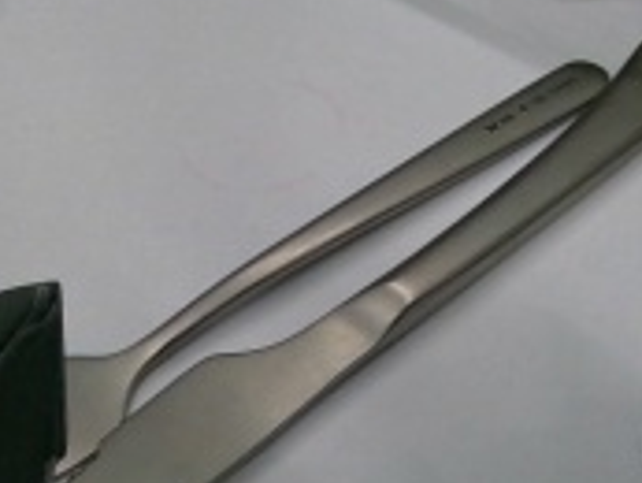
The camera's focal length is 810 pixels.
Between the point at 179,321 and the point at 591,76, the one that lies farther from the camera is the point at 591,76.
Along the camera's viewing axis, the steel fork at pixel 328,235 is 16.7 centimetres out.
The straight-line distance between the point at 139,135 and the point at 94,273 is 4.3 centimetres.
